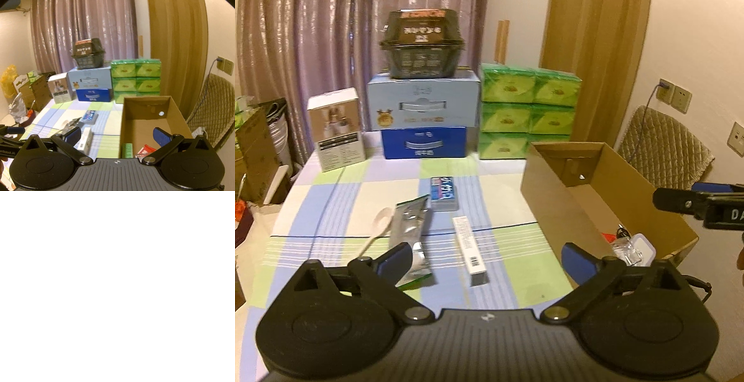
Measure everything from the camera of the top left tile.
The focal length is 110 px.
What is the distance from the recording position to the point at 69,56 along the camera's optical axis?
59.30 inches

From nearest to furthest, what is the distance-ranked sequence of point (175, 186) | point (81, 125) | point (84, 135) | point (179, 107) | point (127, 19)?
point (175, 186) < point (84, 135) < point (81, 125) < point (179, 107) < point (127, 19)

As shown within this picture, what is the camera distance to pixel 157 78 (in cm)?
53.6

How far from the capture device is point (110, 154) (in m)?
0.379

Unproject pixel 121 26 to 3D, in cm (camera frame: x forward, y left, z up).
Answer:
(123.1, -5.6, 100.7)

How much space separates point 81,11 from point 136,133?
5.532 ft

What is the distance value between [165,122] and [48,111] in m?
0.709

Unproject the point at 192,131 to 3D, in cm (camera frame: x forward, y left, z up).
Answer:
(74.7, -63.5, -25.0)

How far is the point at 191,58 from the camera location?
2.119 feet

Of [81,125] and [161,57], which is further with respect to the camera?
[161,57]

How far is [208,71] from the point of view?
623 mm

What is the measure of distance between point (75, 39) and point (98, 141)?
4.949 ft

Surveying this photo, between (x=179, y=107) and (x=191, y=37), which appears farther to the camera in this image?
(x=179, y=107)

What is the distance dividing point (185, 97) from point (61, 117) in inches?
38.02

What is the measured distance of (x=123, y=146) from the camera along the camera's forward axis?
1.014ft

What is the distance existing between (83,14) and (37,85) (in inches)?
46.32

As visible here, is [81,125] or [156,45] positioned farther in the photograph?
[156,45]

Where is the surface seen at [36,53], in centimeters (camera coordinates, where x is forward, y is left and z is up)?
(146.9, 146.5, 88.5)

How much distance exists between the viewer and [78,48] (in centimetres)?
53.4

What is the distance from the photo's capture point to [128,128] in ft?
1.575

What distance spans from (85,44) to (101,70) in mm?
172

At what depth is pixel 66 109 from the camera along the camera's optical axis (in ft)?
2.141

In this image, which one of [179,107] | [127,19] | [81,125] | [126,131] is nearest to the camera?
[126,131]
